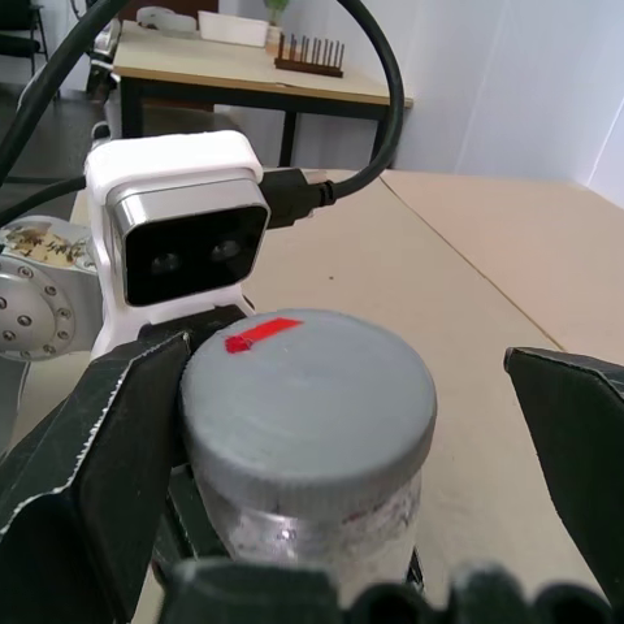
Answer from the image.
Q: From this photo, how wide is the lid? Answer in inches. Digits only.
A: 1.7
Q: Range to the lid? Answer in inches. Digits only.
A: 3.5
